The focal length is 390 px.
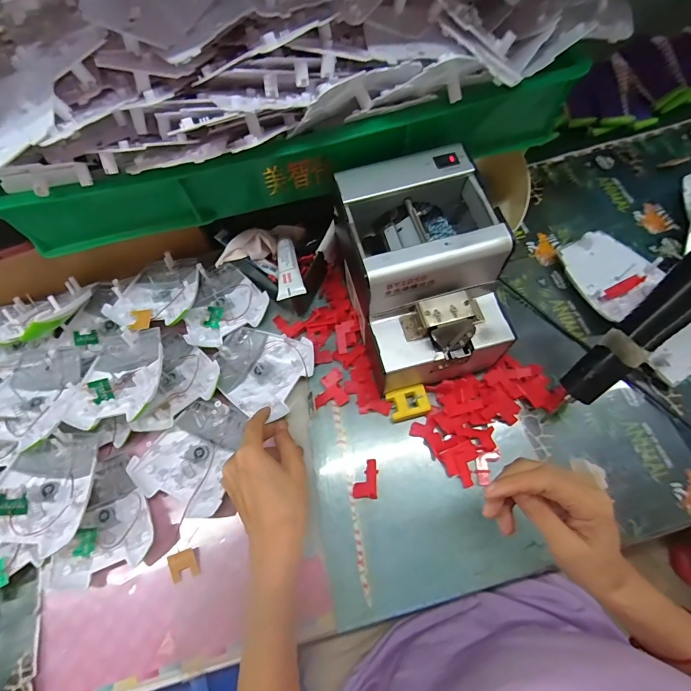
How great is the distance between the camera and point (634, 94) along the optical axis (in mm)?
539

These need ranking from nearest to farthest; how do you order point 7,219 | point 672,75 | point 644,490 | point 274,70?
point 274,70 < point 7,219 < point 644,490 < point 672,75

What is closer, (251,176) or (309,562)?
(309,562)

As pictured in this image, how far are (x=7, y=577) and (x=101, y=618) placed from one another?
97mm

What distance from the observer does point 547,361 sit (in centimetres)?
43.2

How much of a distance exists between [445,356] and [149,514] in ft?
1.043

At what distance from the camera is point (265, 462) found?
12.47 inches

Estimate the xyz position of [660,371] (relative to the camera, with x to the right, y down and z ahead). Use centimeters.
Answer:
(31.6, 2.6, 39.9)

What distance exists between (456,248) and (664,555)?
110.1 cm

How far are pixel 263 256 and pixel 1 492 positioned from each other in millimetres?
340

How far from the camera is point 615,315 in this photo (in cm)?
40.9

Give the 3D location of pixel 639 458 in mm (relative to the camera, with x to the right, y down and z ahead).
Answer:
(284, 109, 383)

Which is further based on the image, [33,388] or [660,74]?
[660,74]

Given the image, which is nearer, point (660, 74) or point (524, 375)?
point (524, 375)

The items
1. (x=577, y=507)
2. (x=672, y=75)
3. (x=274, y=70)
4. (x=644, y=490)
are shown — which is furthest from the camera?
(x=672, y=75)

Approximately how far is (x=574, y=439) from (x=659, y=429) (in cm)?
8.3

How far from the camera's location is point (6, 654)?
13.20 inches

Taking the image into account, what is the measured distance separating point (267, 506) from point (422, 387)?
188 millimetres

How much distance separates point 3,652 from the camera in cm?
33.5

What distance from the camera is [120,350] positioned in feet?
1.359

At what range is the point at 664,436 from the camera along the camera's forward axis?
38.9 centimetres

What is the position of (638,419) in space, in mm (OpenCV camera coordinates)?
(293, 74, 396)

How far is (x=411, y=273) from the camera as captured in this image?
12.43 inches
